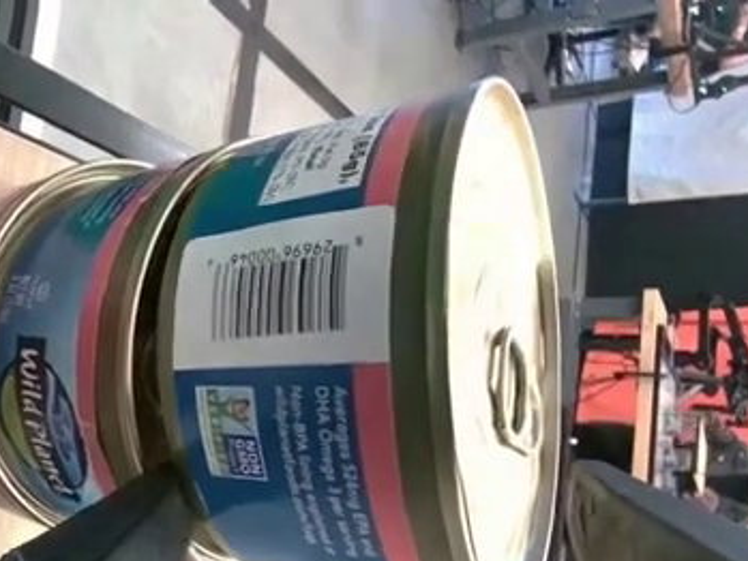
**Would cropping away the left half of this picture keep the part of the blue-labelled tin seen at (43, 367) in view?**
No

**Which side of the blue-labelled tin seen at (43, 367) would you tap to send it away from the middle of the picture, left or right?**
Right

